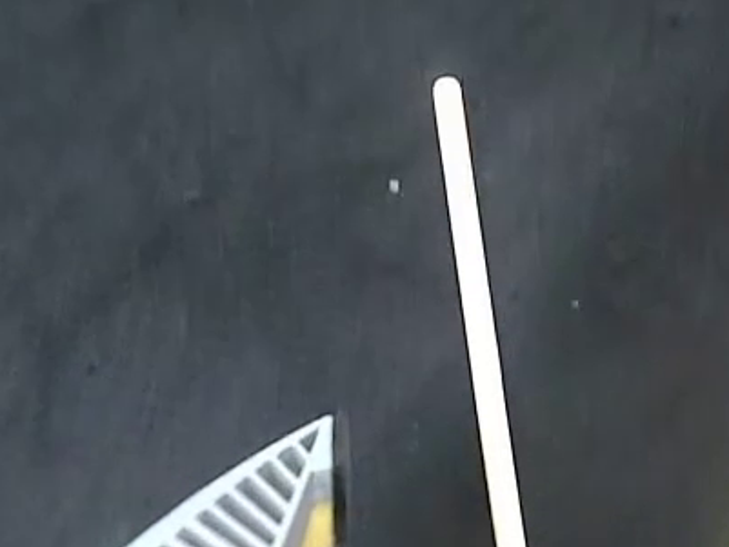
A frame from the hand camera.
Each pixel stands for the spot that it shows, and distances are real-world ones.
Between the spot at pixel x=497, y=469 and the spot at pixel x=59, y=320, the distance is four inches.
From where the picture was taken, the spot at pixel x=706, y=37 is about seven inches away.
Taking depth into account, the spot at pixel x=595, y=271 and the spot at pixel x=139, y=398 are four inches apart.
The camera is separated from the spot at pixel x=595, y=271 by seven inches.
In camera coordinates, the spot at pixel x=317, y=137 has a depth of seven inches.
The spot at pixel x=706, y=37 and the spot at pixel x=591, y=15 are one inch apart.
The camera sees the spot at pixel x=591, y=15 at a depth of seven inches.
